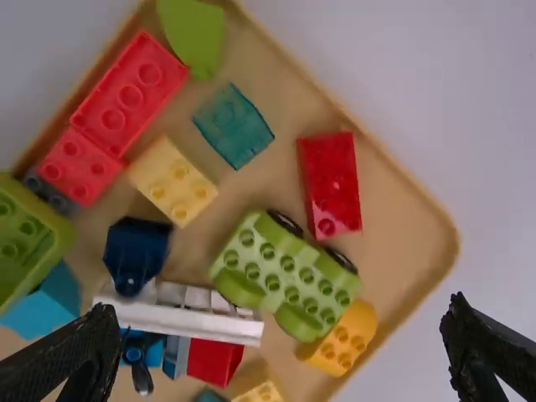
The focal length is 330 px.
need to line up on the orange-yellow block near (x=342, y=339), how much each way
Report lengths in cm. right by 4.8 cm, then down by 11.7 cm
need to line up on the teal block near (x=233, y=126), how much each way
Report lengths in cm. left by 2.5 cm, then up by 3.0 cm
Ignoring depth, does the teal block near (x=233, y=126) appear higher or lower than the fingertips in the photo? higher
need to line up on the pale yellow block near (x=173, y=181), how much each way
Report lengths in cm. left by 5.9 cm, then up by 0.2 cm
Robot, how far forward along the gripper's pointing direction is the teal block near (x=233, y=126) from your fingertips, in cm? 11.9 cm
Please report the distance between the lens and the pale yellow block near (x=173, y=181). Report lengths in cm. 18.8 cm
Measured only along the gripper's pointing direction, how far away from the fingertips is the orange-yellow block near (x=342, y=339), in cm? 9.7 cm
